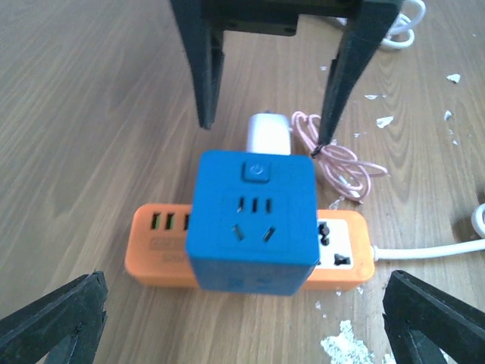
The blue adapter measures 0.057 m across.
Judging by eye, the orange power strip is 0.185 m from the camera.
Of the blue adapter and the white plug at (x=268, y=134), the camera is closer to the blue adapter.
